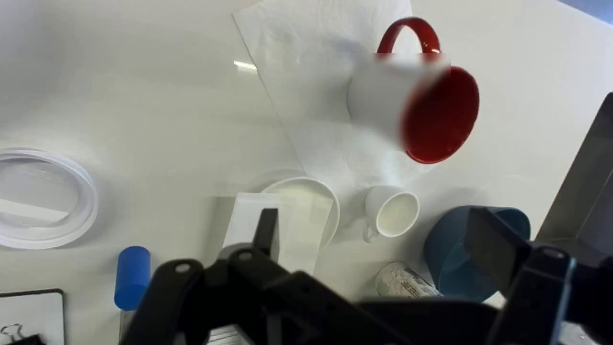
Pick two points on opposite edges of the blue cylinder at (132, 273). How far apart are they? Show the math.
True size ~ 6.4 cm
Opposite edges: (129, 310), (136, 246)
Size in pixels = sqrt((136 - 129)**2 + (310 - 246)**2) = 64 px
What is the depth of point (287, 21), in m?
0.33
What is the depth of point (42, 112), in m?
0.28
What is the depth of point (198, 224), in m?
0.38
